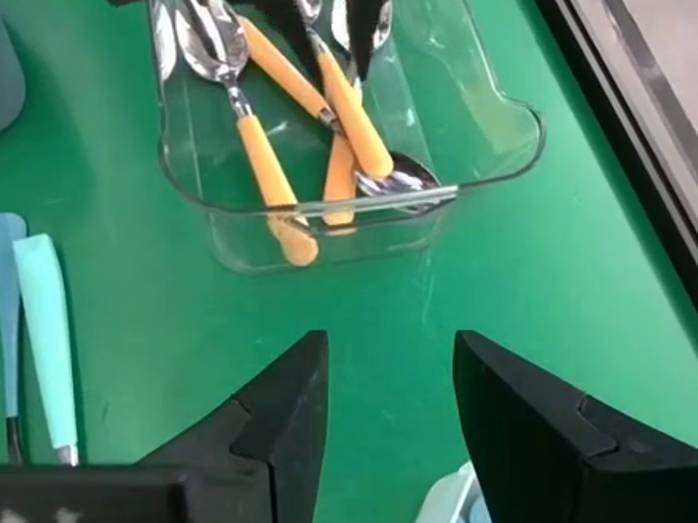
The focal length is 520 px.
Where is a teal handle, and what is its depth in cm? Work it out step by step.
Pixel: (40, 273)
Opposite edges: (34, 237), (67, 445)
Apparent span = sqrt((67 - 34)^2 + (445 - 237)^2) = 211 px
Actual span ≈ 10.8 cm
Depth = focal length * actual span / apparent span = 520 * 10.8 / 211 = 26.6 cm
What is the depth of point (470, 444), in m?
0.097
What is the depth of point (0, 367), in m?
0.259
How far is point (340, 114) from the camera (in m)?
0.317
